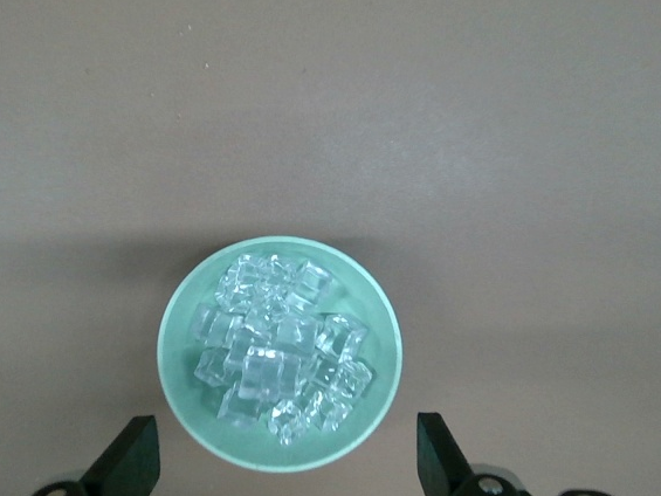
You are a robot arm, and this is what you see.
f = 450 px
| Euclidean the ice at pixel [277, 357]–point [366, 136] (inches) | 5.9 |
| straight-line distance the bowl at pixel [177, 329] to point [122, 220] (inches) | 3.4 |
| the ice at pixel [277, 357] camera depth (inches) | 10.8 |
| true distance point [234, 438] to point [388, 198] (inches) | 6.9 |
| camera-to-bowl at pixel [177, 329] distance (inches) | 9.9 |
| point [388, 198] distance from lens (inches) | 11.6 |
